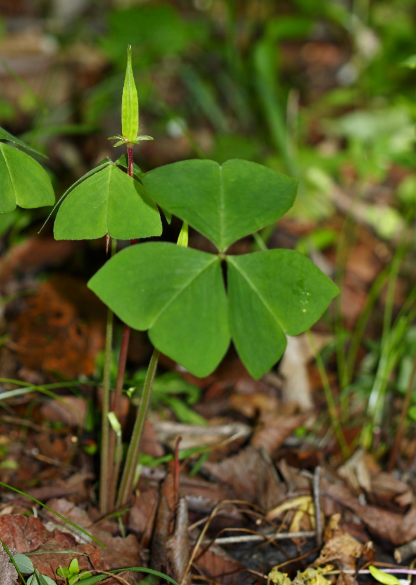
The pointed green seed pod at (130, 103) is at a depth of 7.7 inches.
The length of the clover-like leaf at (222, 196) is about 1.6 inches.
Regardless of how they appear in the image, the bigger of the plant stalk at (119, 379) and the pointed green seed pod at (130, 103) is the plant stalk.
